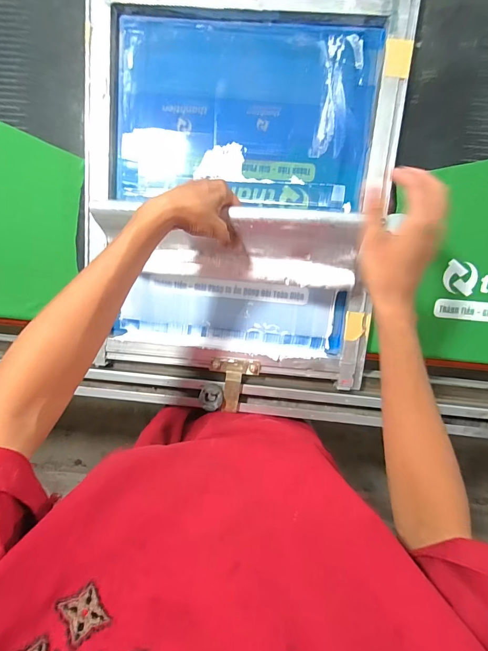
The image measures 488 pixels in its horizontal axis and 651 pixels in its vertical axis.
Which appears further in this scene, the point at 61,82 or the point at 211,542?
the point at 61,82

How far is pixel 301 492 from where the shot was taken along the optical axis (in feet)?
1.233

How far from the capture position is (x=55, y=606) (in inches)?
8.40

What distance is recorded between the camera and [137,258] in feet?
1.130

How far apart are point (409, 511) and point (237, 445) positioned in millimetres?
211

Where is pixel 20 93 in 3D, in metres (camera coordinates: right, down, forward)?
(-0.373, -0.387, 0.551)

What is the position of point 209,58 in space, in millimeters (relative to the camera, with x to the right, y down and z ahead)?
(-54, -415, 526)

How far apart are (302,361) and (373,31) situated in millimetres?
510

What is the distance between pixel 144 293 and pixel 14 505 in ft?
1.288

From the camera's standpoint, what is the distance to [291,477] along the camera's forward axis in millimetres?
402

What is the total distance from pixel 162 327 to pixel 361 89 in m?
0.491

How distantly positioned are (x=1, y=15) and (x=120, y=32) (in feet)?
0.685

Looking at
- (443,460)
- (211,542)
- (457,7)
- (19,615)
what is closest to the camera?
(19,615)

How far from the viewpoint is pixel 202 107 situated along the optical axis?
540 millimetres

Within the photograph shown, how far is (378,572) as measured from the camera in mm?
285

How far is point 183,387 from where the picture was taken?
0.580 meters

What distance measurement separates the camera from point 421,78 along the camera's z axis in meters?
0.534

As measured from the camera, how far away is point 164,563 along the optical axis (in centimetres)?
27.6

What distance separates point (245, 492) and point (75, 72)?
672 mm

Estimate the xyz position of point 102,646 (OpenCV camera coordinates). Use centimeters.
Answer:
(-8.9, 20.0, 21.2)

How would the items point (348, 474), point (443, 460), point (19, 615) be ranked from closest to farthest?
point (19, 615) < point (443, 460) < point (348, 474)

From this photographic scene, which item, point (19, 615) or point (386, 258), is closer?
point (19, 615)
